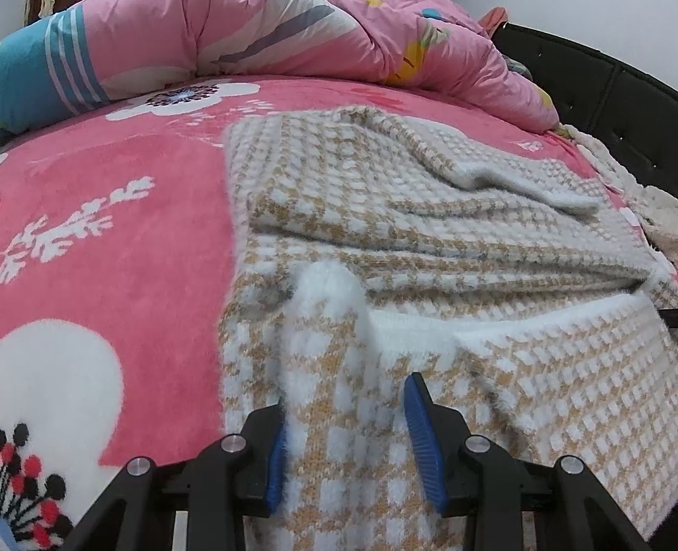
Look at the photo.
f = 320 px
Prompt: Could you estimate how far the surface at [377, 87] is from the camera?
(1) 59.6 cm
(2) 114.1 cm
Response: (1) 59.6 cm

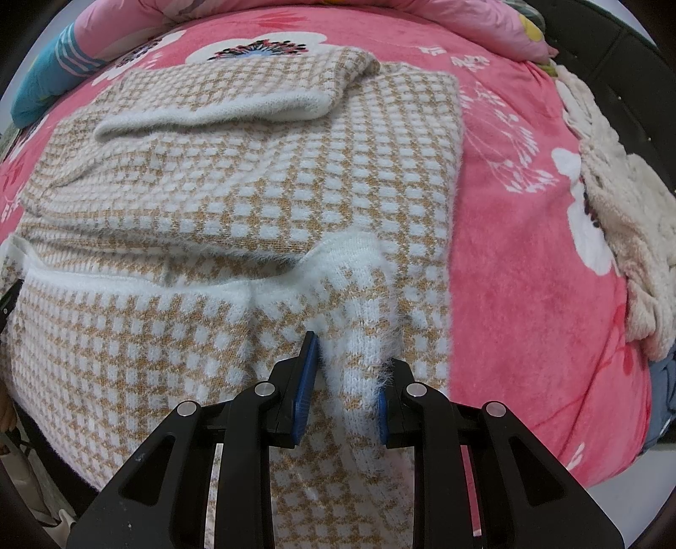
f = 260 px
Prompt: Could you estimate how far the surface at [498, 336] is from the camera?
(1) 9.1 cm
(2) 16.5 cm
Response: (2) 16.5 cm

